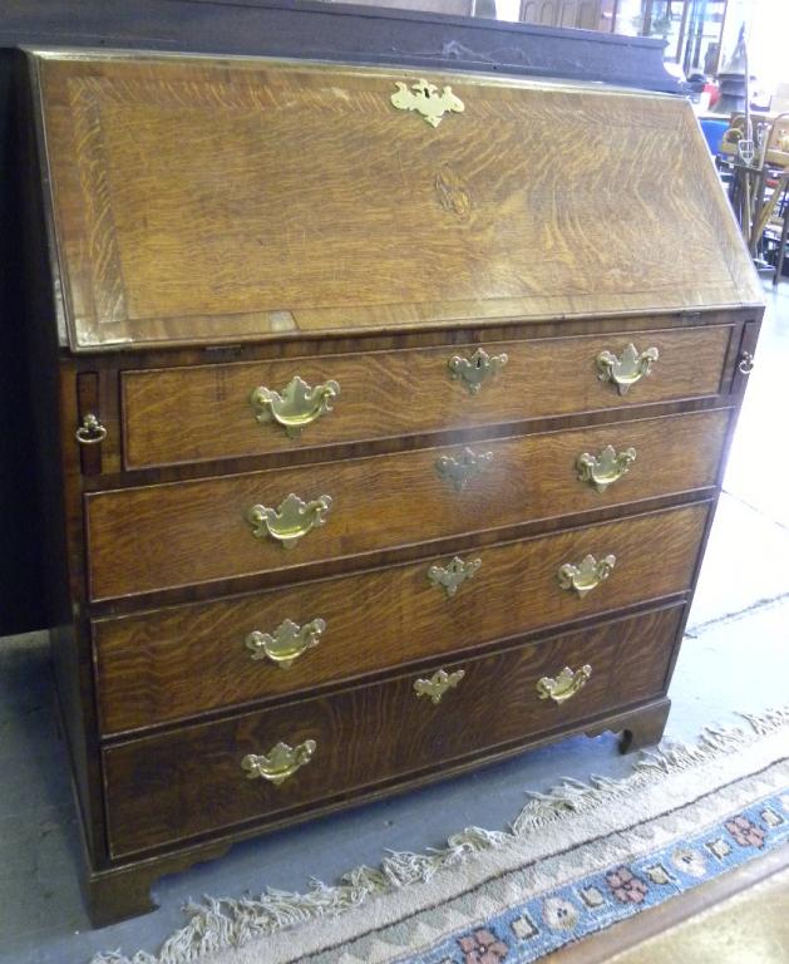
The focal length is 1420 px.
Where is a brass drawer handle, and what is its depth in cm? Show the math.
Position in the image: (294, 404)
Opposite edges: (255, 411), (336, 397)
Apparent size = sqrt((336 - 255)^2 + (411 - 397)^2) = 82 px
True size: about 10.3 cm
Distance from the camera = focal length * true size / apparent size = 1420 * 10.3 / 82 = 178.4 cm
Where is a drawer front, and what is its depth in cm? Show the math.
Position in the image: (378, 505)
Opposite edges: (92, 550), (719, 444)
Apparent size = sqrt((719 - 92)^2 + (550 - 444)^2) = 636 px
True size: about 84.5 cm
Distance from the camera = focal length * true size / apparent size = 1420 * 84.5 / 636 = 188.7 cm
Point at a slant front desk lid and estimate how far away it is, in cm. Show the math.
Position in the image: (369, 202)
Opposite edges: (53, 187), (730, 217)
Apparent size = sqrt((730 - 53)^2 + (217 - 187)^2) = 678 px
True size: about 87.7 cm
Distance from the camera = focal length * true size / apparent size = 1420 * 87.7 / 678 = 183.7 cm
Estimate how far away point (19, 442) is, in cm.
219.1
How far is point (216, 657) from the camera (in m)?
1.888
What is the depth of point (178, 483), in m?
1.747
